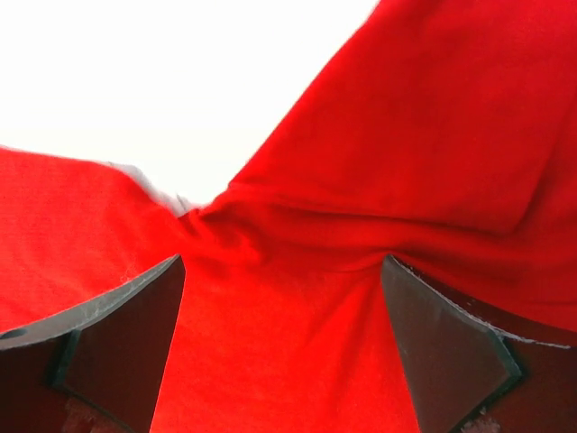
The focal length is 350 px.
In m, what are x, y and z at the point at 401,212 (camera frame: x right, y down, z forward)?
(0.047, -0.002, 0.145)

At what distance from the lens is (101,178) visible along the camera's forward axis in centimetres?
21.1

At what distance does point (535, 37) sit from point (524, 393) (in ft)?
0.387

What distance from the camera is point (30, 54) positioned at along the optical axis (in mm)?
231

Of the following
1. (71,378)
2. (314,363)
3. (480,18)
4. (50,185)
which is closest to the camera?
(71,378)

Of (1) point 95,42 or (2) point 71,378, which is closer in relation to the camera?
(2) point 71,378

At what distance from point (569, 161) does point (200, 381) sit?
203mm

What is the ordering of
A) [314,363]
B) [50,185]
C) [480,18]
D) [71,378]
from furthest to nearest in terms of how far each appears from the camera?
[50,185], [314,363], [480,18], [71,378]

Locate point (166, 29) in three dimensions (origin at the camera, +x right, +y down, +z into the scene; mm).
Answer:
(-63, -99, 183)

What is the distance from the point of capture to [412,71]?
0.135m

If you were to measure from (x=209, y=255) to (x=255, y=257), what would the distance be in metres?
0.027

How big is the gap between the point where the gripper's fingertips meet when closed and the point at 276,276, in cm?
2.8

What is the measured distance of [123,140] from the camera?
0.206m

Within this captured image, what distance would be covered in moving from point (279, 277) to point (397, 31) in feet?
0.388

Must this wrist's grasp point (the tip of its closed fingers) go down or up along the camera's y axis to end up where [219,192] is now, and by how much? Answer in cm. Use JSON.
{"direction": "up", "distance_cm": 3.4}

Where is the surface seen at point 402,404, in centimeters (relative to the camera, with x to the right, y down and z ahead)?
(5.3, 8.5, 15.9)

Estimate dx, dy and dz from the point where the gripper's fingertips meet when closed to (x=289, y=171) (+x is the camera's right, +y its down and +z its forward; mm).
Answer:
(3, -41, 9)

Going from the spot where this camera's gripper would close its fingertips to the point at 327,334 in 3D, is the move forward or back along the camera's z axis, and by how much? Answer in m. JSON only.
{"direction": "forward", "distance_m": 0.020}

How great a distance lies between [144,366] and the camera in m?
0.109

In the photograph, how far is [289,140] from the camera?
155mm

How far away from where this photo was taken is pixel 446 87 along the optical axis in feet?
0.437

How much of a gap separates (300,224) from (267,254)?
2.5 centimetres

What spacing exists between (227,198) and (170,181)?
44 mm

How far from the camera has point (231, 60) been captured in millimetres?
170

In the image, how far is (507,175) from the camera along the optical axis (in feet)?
0.423

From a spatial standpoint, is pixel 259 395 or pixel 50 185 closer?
pixel 259 395

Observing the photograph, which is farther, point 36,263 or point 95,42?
point 36,263
